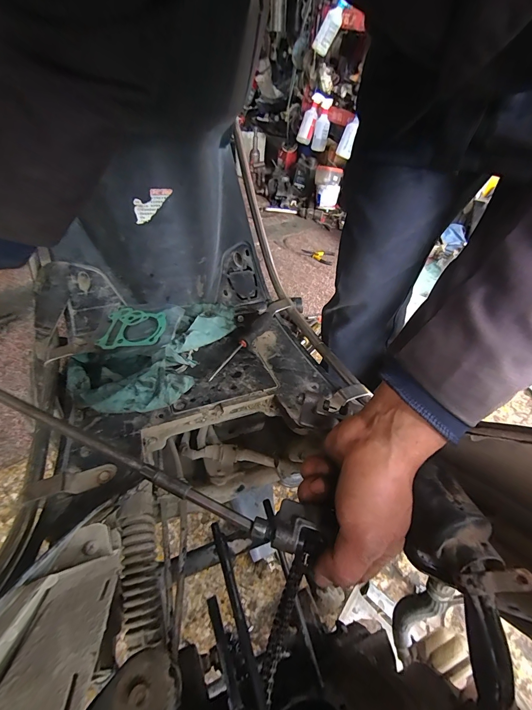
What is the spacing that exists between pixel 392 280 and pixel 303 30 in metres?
1.864

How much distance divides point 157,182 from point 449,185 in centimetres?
40.3

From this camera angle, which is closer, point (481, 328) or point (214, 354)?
point (481, 328)

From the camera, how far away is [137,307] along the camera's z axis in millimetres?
584

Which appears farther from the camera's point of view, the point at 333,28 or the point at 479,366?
the point at 333,28

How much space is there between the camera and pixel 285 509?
0.817ft

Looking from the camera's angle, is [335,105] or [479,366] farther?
[335,105]

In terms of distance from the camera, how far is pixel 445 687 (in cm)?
27.0

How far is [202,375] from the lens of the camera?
50.9 cm

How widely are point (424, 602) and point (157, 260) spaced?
0.604 meters

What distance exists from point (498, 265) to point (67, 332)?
1.960ft

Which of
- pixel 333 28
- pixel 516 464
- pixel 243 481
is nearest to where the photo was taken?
pixel 516 464

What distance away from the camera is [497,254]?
20.6cm

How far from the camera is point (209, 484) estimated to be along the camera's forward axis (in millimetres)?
463

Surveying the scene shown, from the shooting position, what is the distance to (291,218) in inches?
66.72

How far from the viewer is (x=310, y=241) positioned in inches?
62.16

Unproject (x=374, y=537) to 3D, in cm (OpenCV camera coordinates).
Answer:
(6.8, 11.4, 20.1)

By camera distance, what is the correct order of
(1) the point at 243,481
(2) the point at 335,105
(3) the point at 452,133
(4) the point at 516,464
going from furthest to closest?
1. (2) the point at 335,105
2. (1) the point at 243,481
3. (3) the point at 452,133
4. (4) the point at 516,464

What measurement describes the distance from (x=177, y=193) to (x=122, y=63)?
262mm

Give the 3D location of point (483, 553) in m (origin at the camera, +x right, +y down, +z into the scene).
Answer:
(0.136, 0.125, 0.203)

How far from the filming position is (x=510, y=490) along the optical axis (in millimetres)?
242

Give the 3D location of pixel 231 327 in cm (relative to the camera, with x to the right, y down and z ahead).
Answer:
(-6.3, -5.1, 59.5)

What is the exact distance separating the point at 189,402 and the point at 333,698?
1.111 feet
